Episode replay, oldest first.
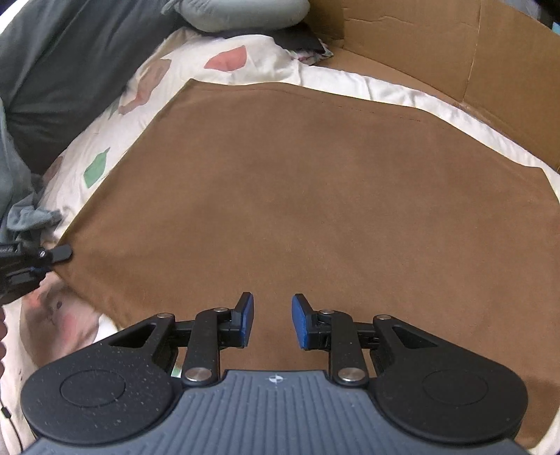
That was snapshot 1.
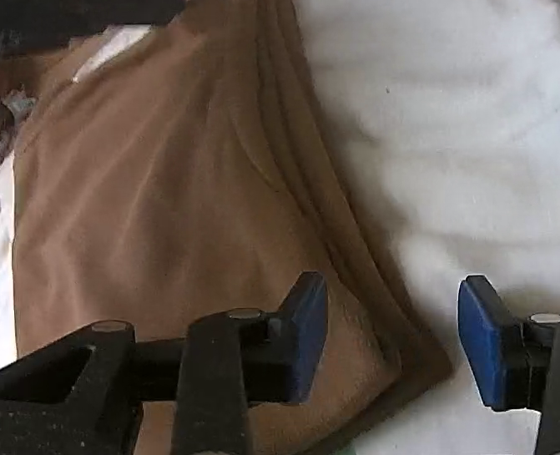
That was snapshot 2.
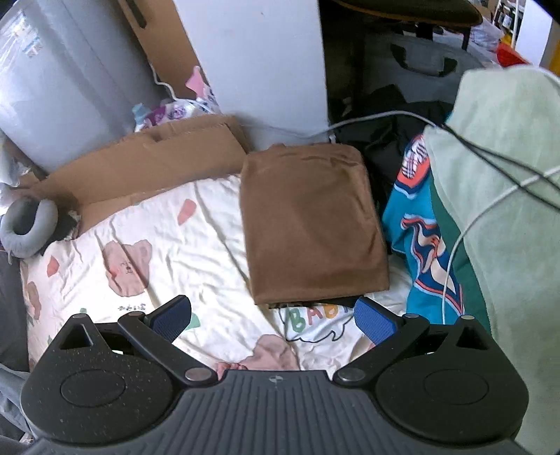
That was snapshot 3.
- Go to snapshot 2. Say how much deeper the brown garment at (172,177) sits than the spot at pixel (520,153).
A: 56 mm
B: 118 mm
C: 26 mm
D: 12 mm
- B
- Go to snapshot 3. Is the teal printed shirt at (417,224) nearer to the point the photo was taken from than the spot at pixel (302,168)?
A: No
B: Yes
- B
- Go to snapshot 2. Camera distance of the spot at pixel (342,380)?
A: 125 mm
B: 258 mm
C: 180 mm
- C
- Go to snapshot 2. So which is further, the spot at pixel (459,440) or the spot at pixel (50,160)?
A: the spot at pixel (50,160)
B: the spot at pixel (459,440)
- A
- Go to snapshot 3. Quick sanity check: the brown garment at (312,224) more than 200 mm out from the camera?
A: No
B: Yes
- B
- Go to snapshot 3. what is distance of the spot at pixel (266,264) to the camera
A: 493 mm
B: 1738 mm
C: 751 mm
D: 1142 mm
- A
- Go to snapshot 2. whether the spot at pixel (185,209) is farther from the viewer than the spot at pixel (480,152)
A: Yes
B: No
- A
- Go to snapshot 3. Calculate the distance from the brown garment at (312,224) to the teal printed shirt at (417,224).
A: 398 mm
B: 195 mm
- B
